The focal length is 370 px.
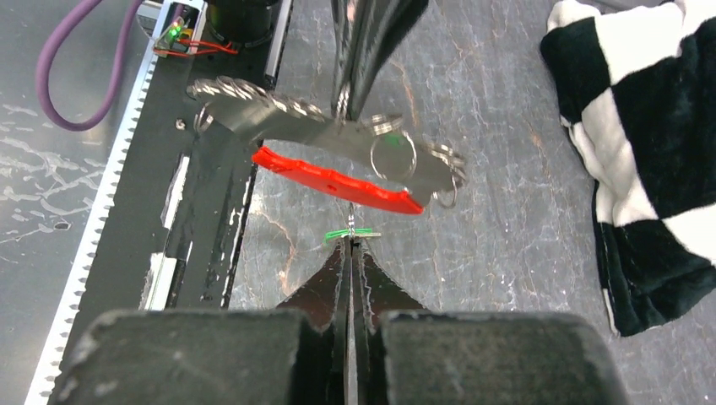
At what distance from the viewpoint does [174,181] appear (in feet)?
1.118

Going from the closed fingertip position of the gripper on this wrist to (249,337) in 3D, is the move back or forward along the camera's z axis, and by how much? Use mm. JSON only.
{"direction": "back", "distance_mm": 117}

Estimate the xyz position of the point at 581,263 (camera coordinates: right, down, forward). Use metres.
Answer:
(0.276, 0.074, 0.444)

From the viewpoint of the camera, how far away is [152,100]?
0.354 m

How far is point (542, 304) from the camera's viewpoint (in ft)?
1.369

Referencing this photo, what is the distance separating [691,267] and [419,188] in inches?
16.24

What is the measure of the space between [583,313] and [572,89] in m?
0.278

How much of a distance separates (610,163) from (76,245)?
1.842 ft

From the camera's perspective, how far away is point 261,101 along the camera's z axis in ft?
0.546

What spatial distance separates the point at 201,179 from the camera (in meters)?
0.350

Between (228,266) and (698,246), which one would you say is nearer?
(228,266)

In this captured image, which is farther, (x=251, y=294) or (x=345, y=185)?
(x=251, y=294)

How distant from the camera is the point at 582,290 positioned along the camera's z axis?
1.429 ft

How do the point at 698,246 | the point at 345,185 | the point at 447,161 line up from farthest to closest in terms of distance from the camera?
the point at 698,246, the point at 345,185, the point at 447,161

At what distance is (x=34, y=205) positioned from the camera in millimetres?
309

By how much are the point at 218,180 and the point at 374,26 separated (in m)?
0.261

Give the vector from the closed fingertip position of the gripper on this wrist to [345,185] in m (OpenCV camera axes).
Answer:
(-0.004, -0.027, 0.056)

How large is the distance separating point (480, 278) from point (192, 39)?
0.401 meters

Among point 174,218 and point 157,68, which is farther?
point 157,68

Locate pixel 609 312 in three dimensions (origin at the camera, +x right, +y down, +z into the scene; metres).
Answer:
(0.302, 0.130, 0.432)

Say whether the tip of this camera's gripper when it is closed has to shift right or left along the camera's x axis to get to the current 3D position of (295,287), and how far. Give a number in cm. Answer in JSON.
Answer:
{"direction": "left", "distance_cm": 5.7}

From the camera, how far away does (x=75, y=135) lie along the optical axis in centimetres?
33.0

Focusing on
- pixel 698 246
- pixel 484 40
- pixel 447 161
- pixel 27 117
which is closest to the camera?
pixel 447 161

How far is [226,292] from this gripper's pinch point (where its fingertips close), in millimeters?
229

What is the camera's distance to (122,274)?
1.025 ft

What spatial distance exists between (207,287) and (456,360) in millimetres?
339

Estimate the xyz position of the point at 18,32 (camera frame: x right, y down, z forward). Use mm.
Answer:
(-314, -159, 337)
